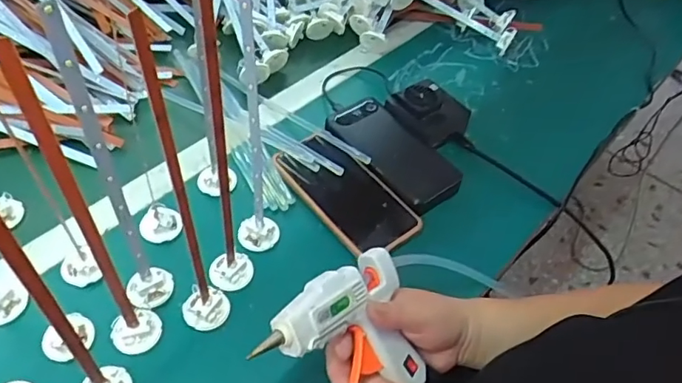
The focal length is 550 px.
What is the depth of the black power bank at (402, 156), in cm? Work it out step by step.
Edge pixels: (349, 107), (448, 198)
Real size across the line of sight ≈ 14.9 cm
Apparent size = √((448 − 349)² + (198 − 107)²) = 134 px
Depth = focal length × real size / apparent size = 550 × 14.9 / 134 = 61.2 cm
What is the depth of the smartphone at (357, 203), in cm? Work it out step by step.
Edge pixels: (302, 141), (404, 243)
Real size across the line of sight ≈ 14.9 cm
Apparent size = √((404 − 302)² + (243 − 141)²) = 144 px
Depth = focal length × real size / apparent size = 550 × 14.9 / 144 = 56.9 cm
